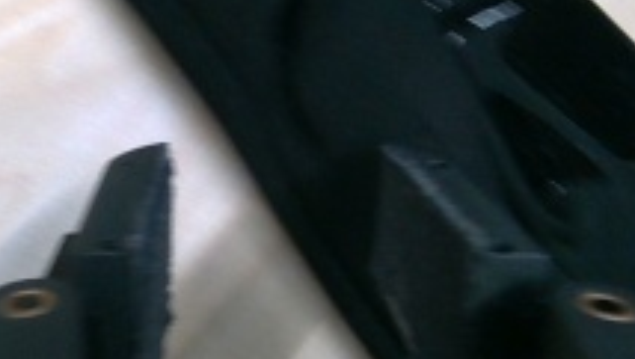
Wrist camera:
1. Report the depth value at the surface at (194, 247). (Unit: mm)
127 millimetres
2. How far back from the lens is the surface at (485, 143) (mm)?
128 millimetres
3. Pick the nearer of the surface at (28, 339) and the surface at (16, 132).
the surface at (28, 339)
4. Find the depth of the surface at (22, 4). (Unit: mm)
138 millimetres
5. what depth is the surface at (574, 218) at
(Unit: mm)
127 millimetres
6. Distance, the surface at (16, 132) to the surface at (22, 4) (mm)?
33 millimetres
